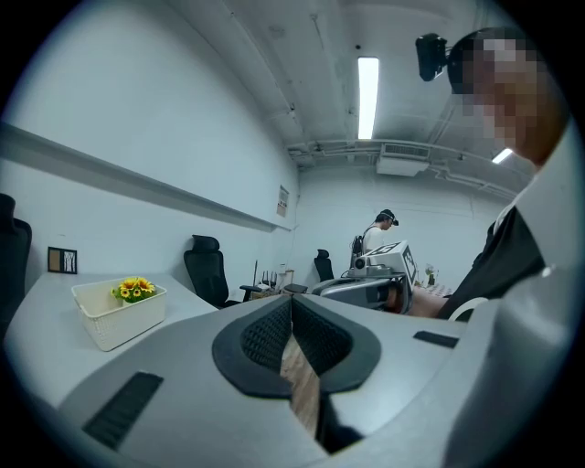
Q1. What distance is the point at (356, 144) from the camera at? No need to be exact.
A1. about 2.2 m

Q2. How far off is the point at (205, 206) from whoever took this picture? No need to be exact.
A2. about 1.2 m

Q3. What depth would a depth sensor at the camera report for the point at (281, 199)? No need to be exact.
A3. about 2.4 m

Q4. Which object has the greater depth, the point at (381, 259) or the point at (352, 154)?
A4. the point at (352, 154)

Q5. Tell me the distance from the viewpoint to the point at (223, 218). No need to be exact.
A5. about 1.5 m

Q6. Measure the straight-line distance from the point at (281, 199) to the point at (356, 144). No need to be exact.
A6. about 1.8 m

